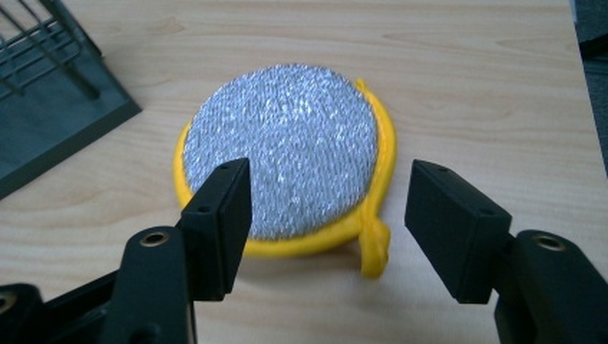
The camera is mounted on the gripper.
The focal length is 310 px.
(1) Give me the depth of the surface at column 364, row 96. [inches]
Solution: About 6.6 inches.
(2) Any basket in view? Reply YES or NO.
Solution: YES.
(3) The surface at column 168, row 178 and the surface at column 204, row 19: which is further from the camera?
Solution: The surface at column 204, row 19.
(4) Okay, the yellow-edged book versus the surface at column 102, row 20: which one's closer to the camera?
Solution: Not found.
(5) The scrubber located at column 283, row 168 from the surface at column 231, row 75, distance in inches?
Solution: About 4.6 inches.
